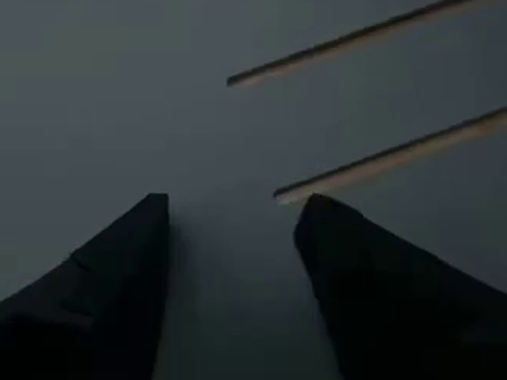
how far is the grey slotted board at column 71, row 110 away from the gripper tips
around 5.2 cm
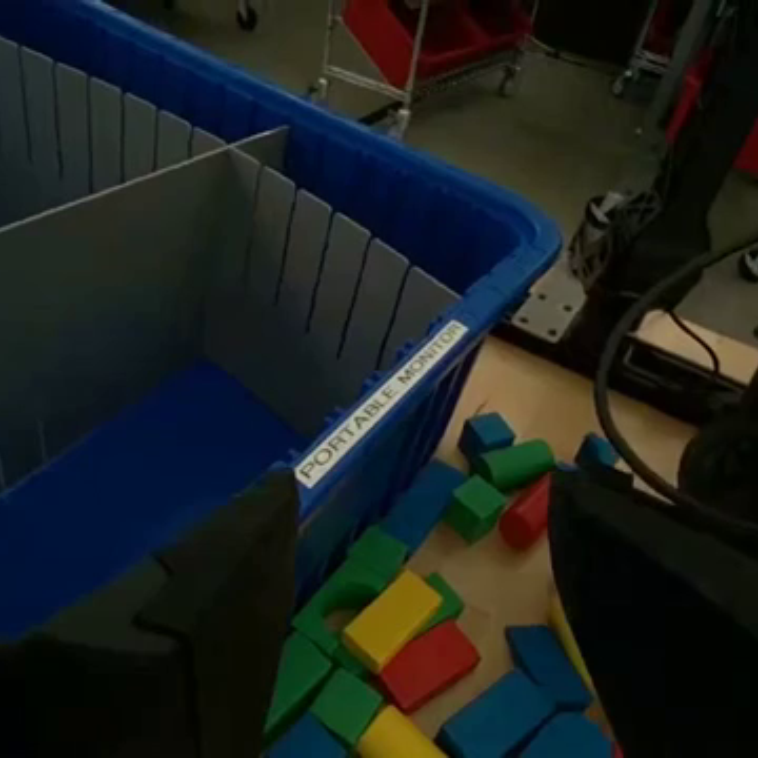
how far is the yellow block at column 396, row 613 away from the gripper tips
around 31.3 cm
